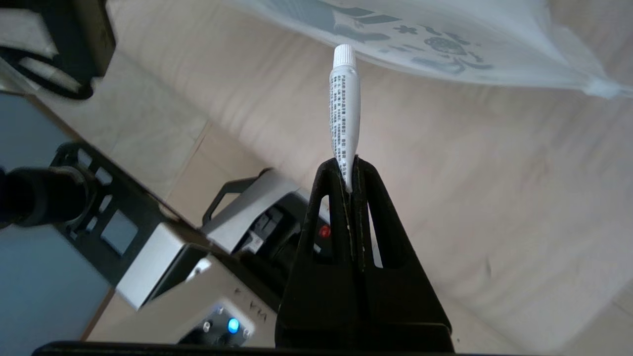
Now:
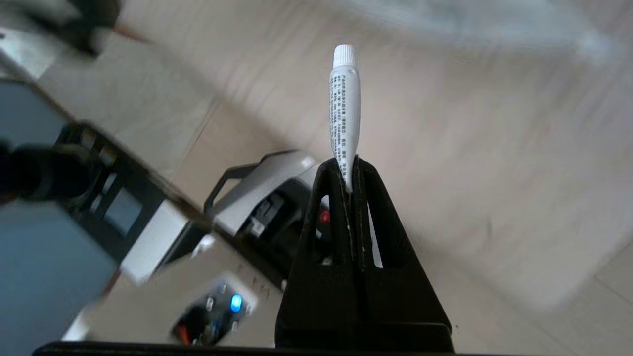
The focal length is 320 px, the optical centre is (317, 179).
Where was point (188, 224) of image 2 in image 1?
[184, 247]
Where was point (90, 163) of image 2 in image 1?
[85, 186]
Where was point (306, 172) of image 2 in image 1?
[304, 188]
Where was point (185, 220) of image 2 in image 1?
[181, 243]
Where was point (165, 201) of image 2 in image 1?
[161, 224]
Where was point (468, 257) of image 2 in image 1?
[467, 296]
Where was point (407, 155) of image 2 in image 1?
[405, 192]
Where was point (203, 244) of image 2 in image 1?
[199, 267]
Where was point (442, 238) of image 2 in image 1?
[441, 276]
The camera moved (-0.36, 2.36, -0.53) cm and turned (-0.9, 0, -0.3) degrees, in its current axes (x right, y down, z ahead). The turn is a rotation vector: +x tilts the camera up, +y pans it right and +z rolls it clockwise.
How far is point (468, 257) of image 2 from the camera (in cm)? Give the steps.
Same point in image 1: (467, 296)
Lens distortion: small
With the camera's turn undone = (467, 296) rotated by (0.9, 0, 0.3) degrees = (466, 291)
Parallax in y = 291 - 257 = 34 px
Pixels from centre = 291 - 179 = 112 px
Depth = (focal length × move down - pixels from centre × move ahead) / parallax = (320 × 2.36 - 112 × (-0.53)) / 34 = (755.2 - (-59.36)) / 34 = 814.56 / 34 = 24.0 cm
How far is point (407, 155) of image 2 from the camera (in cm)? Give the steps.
Same point in image 1: (405, 192)
Lens distortion: small
With the camera's turn undone = (405, 192) rotated by (0.9, 0, 0.3) degrees = (405, 187)
Parallax in y = 187 - 155 = 32 px
Pixels from centre = 187 - 179 = 8 px
Depth = (focal length × move down - pixels from centre × move ahead) / parallax = (320 × 2.36 - 8 × (-0.53)) / 32 = (755.2 - (-4.24)) / 32 = 759.44 / 32 = 23.7 cm
